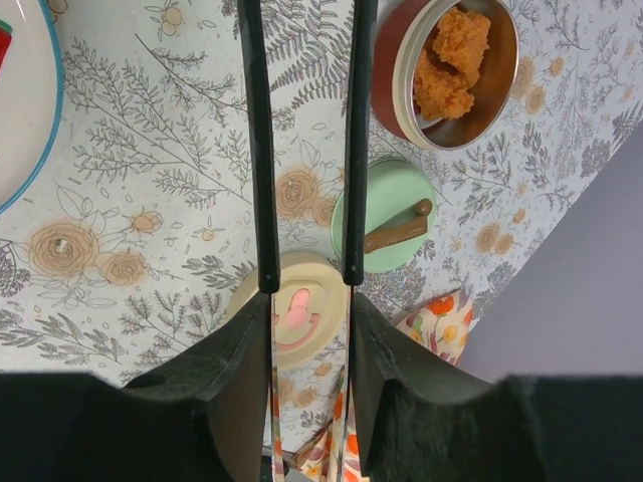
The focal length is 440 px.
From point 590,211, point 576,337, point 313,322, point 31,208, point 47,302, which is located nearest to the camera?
point 31,208

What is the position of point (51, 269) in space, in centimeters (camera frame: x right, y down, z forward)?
(-18.0, 1.9, 28.3)

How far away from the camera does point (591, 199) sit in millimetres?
640

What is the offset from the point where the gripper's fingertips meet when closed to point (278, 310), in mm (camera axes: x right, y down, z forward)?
(-34, 41, 230)

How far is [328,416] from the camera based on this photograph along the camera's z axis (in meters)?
0.514

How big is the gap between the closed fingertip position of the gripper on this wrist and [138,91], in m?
0.195

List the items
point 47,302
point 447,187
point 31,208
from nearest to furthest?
point 31,208, point 47,302, point 447,187

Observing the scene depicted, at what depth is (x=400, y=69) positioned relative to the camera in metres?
0.304

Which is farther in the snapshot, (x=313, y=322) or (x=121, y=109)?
(x=313, y=322)

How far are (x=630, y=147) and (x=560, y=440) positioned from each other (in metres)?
0.748

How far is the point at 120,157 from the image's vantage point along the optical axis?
0.907ft

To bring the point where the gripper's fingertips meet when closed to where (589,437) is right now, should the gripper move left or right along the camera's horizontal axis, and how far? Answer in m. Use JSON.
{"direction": "right", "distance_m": 0.023}

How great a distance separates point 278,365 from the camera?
15.97 inches

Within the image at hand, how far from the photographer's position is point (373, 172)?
379 mm

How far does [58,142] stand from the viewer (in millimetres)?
255

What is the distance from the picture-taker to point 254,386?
93 mm

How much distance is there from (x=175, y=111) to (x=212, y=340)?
0.227m

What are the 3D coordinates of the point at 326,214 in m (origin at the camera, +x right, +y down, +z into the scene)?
(0.004, -0.023, 0.383)

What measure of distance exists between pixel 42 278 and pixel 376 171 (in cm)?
26.6

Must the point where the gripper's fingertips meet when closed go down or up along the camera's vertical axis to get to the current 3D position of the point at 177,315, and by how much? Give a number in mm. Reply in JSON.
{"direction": "down", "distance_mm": 41}

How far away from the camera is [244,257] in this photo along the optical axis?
359 mm

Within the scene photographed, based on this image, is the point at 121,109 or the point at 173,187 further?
the point at 173,187

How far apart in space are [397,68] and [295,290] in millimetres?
194

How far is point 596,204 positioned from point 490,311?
21.6 centimetres

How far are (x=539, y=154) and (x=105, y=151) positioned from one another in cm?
45.7

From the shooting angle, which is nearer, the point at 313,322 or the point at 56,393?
the point at 56,393

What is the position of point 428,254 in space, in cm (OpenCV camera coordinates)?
(11.7, 1.5, 48.1)
